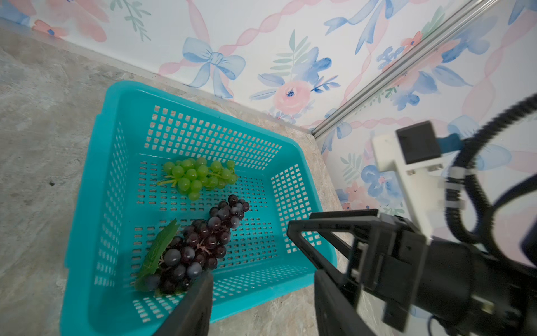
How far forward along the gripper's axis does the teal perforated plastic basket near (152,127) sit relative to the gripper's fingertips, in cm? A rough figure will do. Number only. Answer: 21
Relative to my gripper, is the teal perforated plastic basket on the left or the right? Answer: left
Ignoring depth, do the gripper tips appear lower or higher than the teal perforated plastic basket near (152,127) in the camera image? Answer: lower
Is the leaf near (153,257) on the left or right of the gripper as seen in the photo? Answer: left
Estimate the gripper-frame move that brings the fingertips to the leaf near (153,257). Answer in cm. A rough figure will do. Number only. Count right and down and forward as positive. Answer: [-13, 10, 10]
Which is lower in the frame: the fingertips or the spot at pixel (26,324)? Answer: the spot at pixel (26,324)
